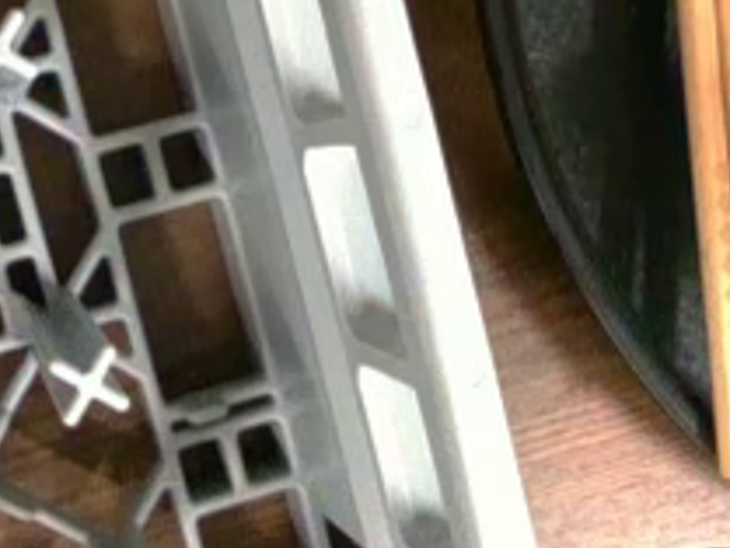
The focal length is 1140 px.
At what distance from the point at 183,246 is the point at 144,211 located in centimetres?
1.8

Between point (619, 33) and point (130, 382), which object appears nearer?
point (130, 382)

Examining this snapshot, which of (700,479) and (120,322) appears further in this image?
(700,479)

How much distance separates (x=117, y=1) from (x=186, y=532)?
0.396ft

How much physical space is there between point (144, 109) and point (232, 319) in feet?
0.172

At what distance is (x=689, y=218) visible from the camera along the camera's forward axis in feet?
0.987

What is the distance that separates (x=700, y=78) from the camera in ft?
0.920

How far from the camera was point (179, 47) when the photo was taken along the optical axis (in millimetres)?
244

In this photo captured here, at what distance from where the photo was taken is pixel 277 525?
270 millimetres

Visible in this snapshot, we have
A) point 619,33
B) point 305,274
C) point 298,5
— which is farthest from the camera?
point 619,33

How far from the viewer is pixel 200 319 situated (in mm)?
261

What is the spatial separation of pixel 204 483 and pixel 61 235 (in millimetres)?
65

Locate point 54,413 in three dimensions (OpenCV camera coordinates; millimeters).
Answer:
(-71, 32, 251)

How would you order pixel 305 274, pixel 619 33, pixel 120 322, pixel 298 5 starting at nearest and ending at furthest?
pixel 298 5 → pixel 305 274 → pixel 120 322 → pixel 619 33

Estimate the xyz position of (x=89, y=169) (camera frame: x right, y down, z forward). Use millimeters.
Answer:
(-60, -23, 240)

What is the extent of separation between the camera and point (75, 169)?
245mm

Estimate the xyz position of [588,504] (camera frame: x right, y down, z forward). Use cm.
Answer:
(5.3, 5.7, 30.2)

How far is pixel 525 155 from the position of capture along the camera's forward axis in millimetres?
268

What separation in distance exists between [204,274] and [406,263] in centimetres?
9.3

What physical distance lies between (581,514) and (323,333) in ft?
0.379

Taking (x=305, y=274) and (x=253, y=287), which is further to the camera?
(x=253, y=287)

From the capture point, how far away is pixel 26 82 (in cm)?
23.0

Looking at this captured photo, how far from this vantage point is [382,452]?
0.693 ft
